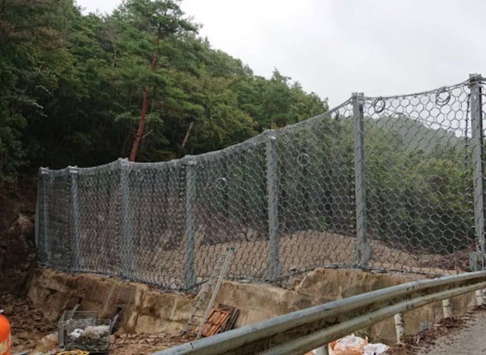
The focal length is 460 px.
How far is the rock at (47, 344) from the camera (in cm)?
669.7
